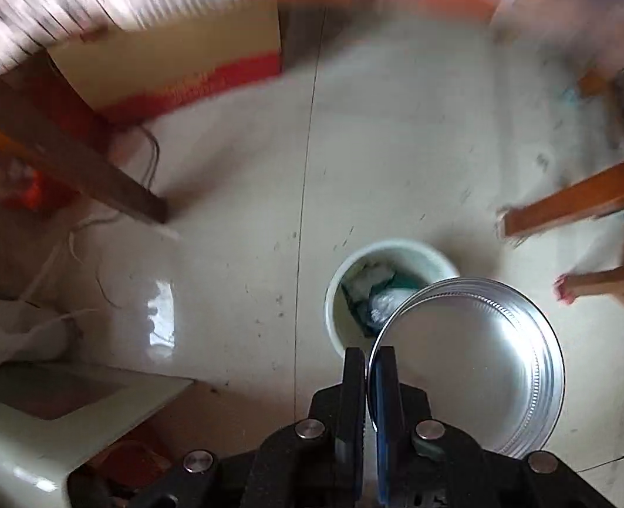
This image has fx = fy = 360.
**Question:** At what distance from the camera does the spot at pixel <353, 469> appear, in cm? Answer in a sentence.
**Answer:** Looking through the camera, the spot at pixel <353, 469> is about 6.8 cm away.

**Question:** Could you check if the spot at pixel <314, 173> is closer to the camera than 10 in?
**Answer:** nope

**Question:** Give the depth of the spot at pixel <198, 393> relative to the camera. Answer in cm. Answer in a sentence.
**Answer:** The estimated depth of the spot at pixel <198, 393> from the camera is 57.1 cm.

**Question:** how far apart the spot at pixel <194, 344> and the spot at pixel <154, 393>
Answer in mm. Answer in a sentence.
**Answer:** Going straight from the spot at pixel <194, 344> to the spot at pixel <154, 393> covers 113 mm.

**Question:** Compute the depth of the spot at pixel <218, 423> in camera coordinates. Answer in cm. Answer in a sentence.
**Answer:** Measured from the camera, the spot at pixel <218, 423> is 56.3 cm away.

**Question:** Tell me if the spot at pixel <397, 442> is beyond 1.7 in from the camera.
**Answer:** yep

